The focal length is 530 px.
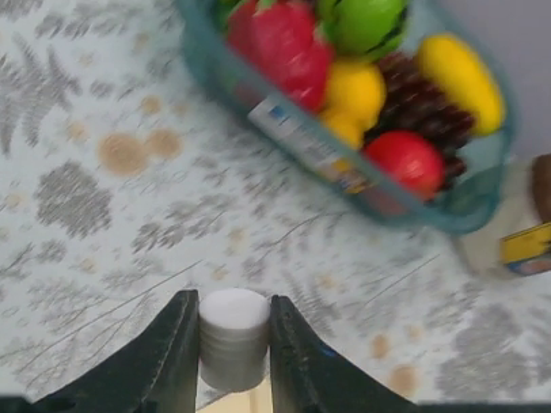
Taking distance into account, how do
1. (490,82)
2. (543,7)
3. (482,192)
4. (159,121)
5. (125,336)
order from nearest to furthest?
(125,336) < (159,121) < (482,192) < (490,82) < (543,7)

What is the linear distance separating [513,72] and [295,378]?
744 mm

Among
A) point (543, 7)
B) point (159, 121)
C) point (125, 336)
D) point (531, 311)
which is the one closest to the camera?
point (125, 336)

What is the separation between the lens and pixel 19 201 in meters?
0.382

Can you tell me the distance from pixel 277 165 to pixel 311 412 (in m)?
0.450

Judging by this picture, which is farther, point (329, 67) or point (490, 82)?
point (490, 82)

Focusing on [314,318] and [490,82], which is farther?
[490,82]

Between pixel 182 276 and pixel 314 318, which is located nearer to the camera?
pixel 182 276

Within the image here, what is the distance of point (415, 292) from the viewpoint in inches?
21.48

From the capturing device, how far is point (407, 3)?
0.476m

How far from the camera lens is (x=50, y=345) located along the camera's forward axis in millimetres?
357

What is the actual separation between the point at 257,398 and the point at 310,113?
23.4cm

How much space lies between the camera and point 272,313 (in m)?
0.130

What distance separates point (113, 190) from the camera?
0.423 metres

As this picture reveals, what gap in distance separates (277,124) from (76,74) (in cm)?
17.6

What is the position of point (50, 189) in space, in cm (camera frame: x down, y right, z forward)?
(-1.3, -17.2, 39.8)

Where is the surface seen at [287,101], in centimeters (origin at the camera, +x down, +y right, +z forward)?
(-8.4, 0.9, 43.8)

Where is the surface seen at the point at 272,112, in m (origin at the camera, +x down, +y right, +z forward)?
(-0.080, -0.004, 0.461)

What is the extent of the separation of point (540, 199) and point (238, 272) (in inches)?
11.55

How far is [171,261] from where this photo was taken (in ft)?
1.397

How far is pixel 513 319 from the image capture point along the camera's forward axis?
0.603m

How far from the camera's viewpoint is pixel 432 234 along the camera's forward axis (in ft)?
1.927

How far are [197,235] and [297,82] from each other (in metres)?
0.155
